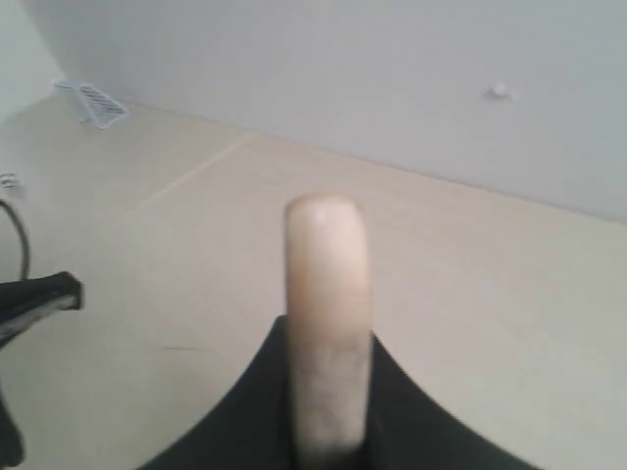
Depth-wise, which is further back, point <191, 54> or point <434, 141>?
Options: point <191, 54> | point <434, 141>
point <191, 54>
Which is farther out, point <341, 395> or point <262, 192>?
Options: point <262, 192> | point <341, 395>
point <262, 192>
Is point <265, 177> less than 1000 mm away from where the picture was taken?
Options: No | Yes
Yes
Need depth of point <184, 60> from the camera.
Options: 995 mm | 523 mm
995 mm
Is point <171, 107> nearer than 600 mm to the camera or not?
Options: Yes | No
No
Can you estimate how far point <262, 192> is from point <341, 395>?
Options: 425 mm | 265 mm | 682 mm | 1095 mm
682 mm
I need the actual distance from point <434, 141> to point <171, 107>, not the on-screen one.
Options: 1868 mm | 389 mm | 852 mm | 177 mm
852 mm
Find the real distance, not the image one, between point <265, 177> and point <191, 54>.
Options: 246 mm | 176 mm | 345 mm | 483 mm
345 mm
